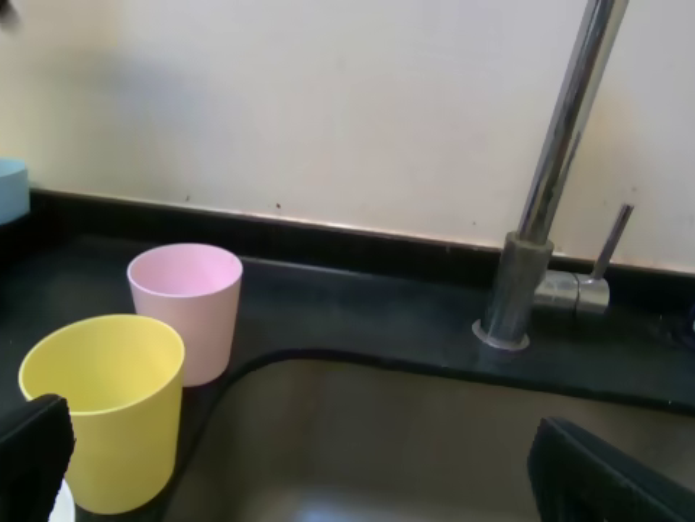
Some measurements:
**i need the depth for pixel <691, 200>
Answer in a sentence.**
From the viewpoint of this photo, pixel <691, 200> is 0.442 m away.

**From where this photo was taken, how far away is pixel <135, 325>? Answer in a sentence.**
The estimated depth of pixel <135, 325> from the camera is 0.240 m.

**How far is pixel <267, 108> from where the picture was taken? Answer in a sentence.**
The picture puts pixel <267, 108> at a depth of 0.422 m.

**depth from camera for pixel <374, 81>
Answer in a sentence.**
Pixel <374, 81> has a depth from the camera of 0.410 m.

**Give me the depth of pixel <151, 161>. Answer in a sentence.**
In camera coordinates, pixel <151, 161> has a depth of 0.447 m.

**What's the as-the-crow-flies distance from pixel <374, 81> to pixel <151, 161>? Answer in a sentence.**
Pixel <374, 81> and pixel <151, 161> are 0.224 m apart.

